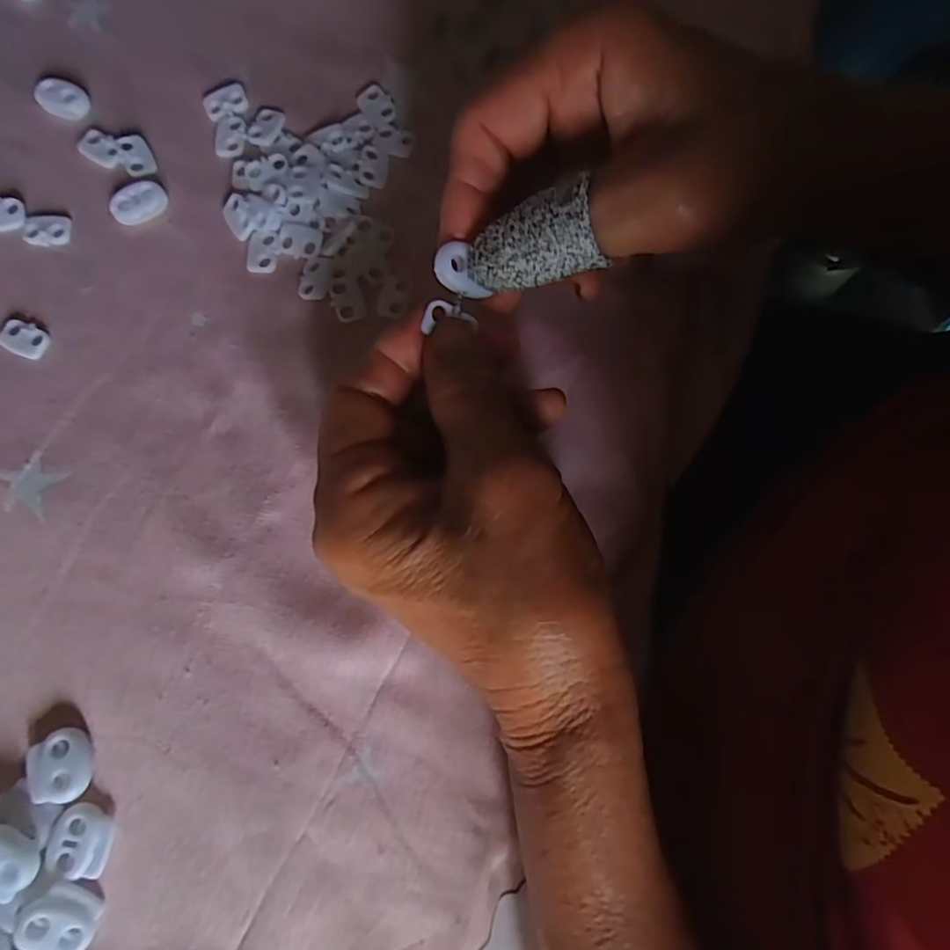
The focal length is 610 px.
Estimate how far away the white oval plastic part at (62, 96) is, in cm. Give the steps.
Edge pixels: (34, 87), (90, 110)
Actual size ≈ 2.6 cm
Size in pixels = √((90 − 34)² + (110 − 87)²) = 61 px
Depth = focal length × actual size / size in pixels = 610 × 2.6 / 61 = 26.0 cm
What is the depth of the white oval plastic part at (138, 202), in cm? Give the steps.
Edge pixels: (109, 202), (168, 202)
Actual size ≈ 2.4 cm
Size in pixels = 168 − 109 = 59 px
Depth = focal length × actual size / size in pixels = 610 × 2.4 / 59 = 24.8 cm
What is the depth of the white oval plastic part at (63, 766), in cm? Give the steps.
Edge pixels: (61, 728), (61, 804)
Actual size ≈ 2.5 cm
Size in pixels = 804 − 728 = 76 px
Depth = focal length × actual size / size in pixels = 610 × 2.5 / 76 = 20.1 cm
